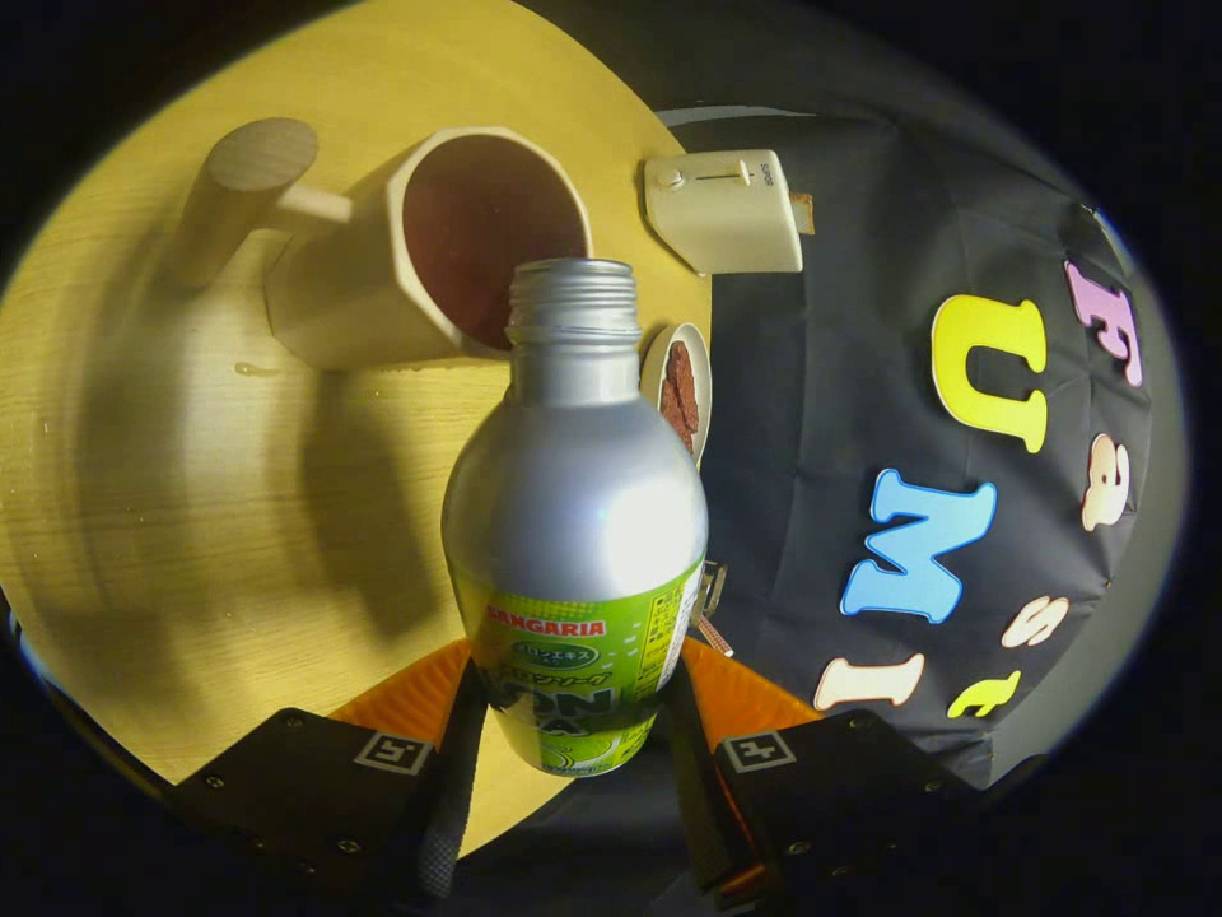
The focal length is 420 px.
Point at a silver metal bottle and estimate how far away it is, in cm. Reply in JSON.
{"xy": [574, 511], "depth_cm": 7.5}
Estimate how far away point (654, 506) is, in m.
0.079
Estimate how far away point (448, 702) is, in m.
0.095
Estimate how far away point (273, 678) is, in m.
0.142
